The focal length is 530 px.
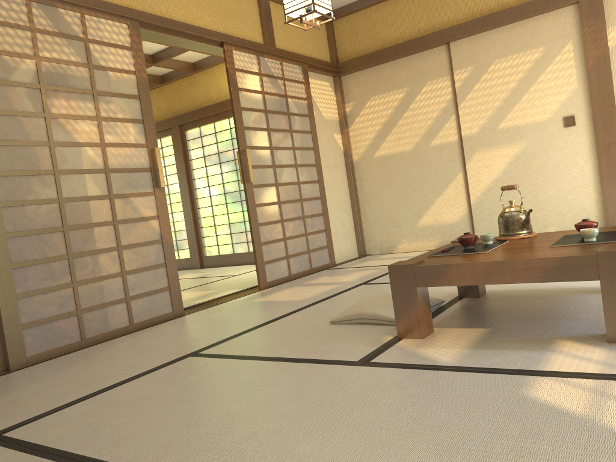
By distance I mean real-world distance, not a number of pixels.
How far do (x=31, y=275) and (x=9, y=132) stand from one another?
2.84ft

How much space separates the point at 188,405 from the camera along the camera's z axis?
200 cm

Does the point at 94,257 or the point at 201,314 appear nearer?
the point at 94,257

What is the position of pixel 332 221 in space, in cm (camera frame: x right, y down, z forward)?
(28, -11, 620)

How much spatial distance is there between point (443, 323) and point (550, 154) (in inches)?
134

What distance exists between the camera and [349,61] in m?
6.37

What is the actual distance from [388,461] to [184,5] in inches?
169

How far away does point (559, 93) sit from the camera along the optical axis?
17.1 feet

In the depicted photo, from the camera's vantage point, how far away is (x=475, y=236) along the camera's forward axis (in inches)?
105

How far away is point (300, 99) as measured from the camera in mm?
5712

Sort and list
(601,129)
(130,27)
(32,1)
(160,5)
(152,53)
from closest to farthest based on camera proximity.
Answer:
(32,1), (130,27), (160,5), (601,129), (152,53)

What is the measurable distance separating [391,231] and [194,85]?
12.4 feet

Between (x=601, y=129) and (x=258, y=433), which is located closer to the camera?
(x=258, y=433)

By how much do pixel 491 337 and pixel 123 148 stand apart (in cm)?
280

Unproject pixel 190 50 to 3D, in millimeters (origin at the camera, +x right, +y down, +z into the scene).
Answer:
(-1512, -2316, 6858)

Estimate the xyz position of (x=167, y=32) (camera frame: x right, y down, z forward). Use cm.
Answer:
(-113, -160, 430)

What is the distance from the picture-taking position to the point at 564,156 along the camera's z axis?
5.26 m

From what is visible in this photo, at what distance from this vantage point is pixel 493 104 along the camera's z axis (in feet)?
18.3

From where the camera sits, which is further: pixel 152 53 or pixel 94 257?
pixel 152 53

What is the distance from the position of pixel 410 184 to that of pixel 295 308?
3060mm

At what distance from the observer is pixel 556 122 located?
17.3 feet

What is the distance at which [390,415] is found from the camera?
1.64m

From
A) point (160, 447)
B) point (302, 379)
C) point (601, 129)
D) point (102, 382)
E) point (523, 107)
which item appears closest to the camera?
point (160, 447)
